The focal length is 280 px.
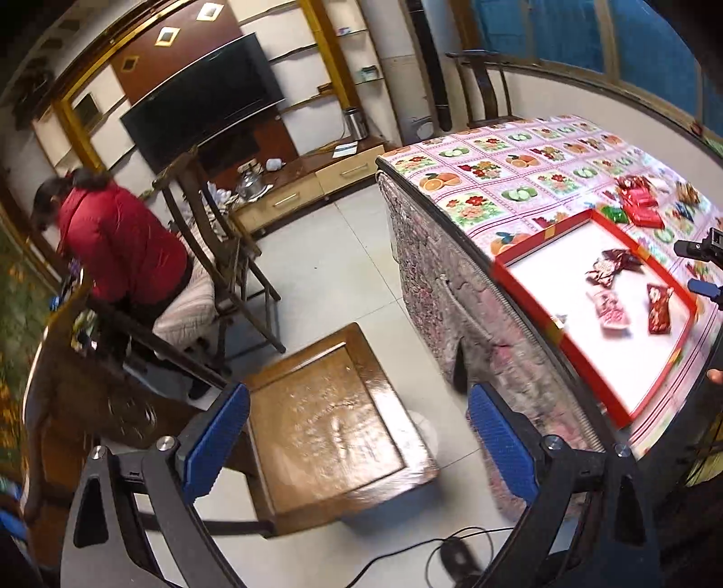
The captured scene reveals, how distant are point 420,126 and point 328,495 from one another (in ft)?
9.033

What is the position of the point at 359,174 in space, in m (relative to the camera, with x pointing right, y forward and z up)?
(0.004, 2.029, 1.020)

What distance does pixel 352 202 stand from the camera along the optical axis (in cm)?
207.6

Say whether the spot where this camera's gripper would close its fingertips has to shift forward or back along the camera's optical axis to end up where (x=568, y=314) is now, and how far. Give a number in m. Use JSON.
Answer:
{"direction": "forward", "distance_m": 0.156}

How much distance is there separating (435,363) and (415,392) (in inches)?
5.78

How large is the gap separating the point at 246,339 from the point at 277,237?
915 mm

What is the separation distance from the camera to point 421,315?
0.990m

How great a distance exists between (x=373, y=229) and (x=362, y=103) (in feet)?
4.067

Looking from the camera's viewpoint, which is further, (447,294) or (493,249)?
(447,294)

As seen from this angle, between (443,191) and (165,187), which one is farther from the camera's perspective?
(165,187)

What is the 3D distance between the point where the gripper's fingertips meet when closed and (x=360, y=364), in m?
0.571

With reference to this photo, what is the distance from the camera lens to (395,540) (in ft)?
2.376

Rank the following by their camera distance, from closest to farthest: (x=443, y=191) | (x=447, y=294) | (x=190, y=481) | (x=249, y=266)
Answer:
(x=190, y=481) → (x=443, y=191) → (x=447, y=294) → (x=249, y=266)

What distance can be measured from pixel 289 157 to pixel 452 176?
6.730ft

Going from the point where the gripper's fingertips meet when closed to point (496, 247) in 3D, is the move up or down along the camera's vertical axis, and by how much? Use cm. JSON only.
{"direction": "up", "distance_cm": 12.4}

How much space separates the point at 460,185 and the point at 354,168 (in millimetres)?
1681

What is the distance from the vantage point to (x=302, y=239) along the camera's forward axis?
1.948 m

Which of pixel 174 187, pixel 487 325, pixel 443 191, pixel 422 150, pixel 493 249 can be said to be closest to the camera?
pixel 493 249

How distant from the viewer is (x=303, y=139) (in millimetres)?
2077

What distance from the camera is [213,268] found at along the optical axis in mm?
949

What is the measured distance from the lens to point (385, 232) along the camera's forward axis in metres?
1.733

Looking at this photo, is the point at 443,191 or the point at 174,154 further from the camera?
the point at 174,154

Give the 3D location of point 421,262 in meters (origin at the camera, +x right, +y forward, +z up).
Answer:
(0.162, 0.706, 0.107)

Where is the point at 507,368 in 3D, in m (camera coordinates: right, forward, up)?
(0.252, 0.417, -0.110)

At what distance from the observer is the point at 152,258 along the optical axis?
0.826 metres

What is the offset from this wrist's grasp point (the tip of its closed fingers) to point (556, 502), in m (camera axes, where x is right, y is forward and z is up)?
(0.049, -0.089, -0.014)

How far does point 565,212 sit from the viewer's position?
0.405 metres
